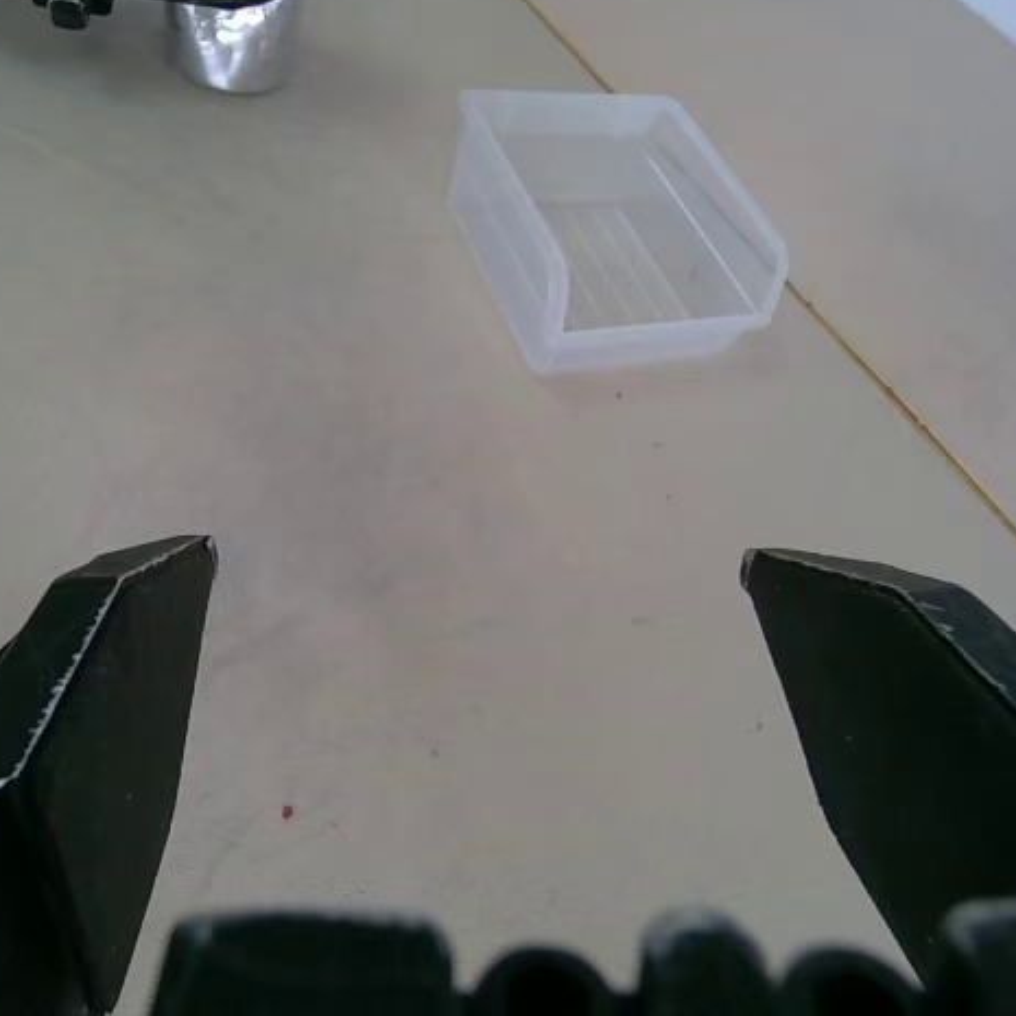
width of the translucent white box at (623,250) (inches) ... 4.4
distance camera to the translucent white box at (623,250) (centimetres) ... 34.6
